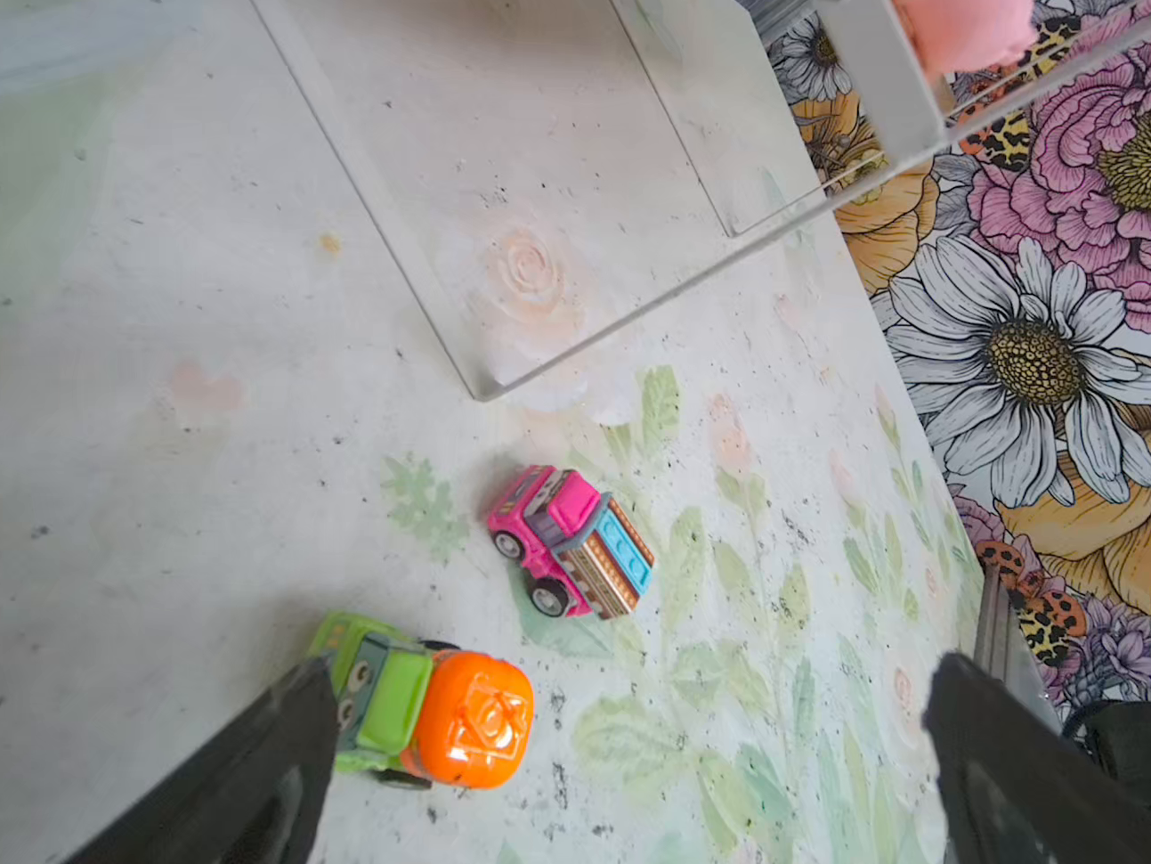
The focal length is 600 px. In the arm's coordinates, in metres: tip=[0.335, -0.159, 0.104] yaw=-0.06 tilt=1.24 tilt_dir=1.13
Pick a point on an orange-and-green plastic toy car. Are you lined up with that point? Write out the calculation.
Orange-and-green plastic toy car: at (435, 708)
Going straight down, the gripper lands at: (410, 728)
Gap right in the image ≈ 0.004 m
Gap up in the image ≈ 0.004 m
Image right, in the arm's axes = (cos(yaw), sin(yaw)) = (cos(-0.06), sin(-0.06)) = (0.998, -0.060)
Image up, in the arm's axes = (-sin(yaw), cos(yaw)) = (0.060, 0.998)
Move = gap right * image right + gap up * image up = 0.004 * (0.998, -0.060) + 0.004 * (0.060, 0.998) = (0.004, 0.004) m
Goal = tip + move = (0.335, -0.159) + (0.004, 0.004) = (0.339, -0.155) m
Length of the move = sqrt(0.004^2 + 0.004^2) = 0.006 m
Lined up (within 0.02 m)? 0.006 < 0.02, so yes
